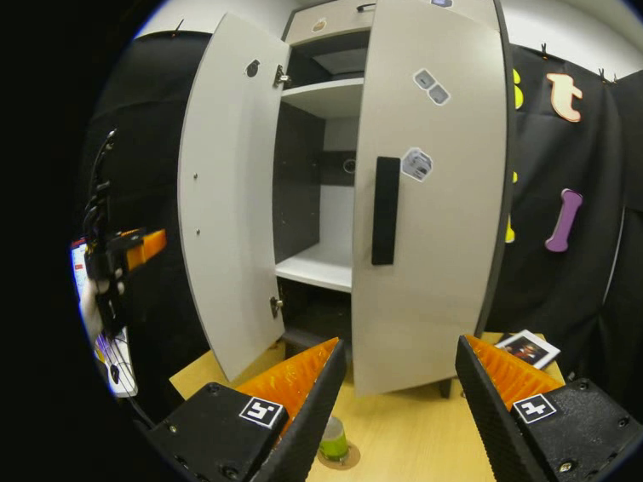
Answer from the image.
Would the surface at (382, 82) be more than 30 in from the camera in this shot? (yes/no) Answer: no
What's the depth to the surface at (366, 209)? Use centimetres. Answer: 35.8 cm.
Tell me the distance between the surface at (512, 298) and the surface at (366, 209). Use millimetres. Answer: Somewhere around 961 mm.
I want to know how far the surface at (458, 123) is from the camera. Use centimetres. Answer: I'd estimate 33.3 cm.
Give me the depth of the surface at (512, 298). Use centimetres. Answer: Estimated at 86.3 cm.
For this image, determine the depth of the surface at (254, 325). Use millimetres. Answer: 562 mm, roughly.
